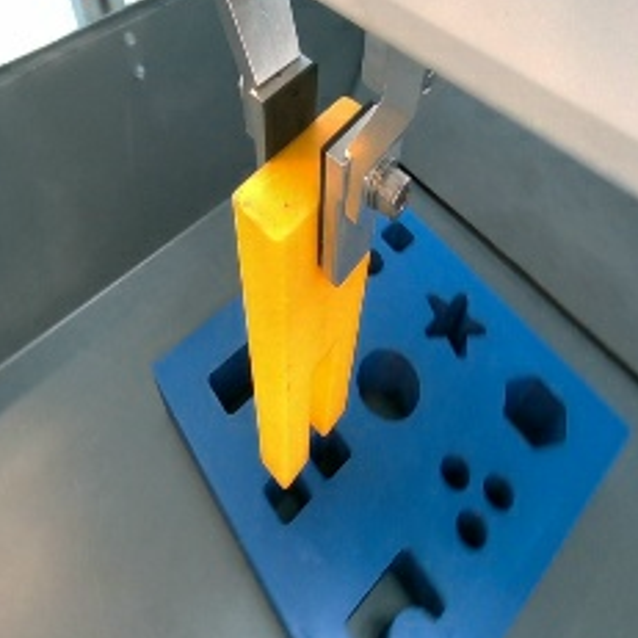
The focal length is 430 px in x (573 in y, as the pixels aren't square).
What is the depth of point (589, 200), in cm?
36.3
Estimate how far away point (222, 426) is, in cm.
27.8
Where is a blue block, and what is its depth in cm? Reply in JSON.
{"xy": [465, 454], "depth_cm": 27.2}
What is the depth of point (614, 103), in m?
0.06
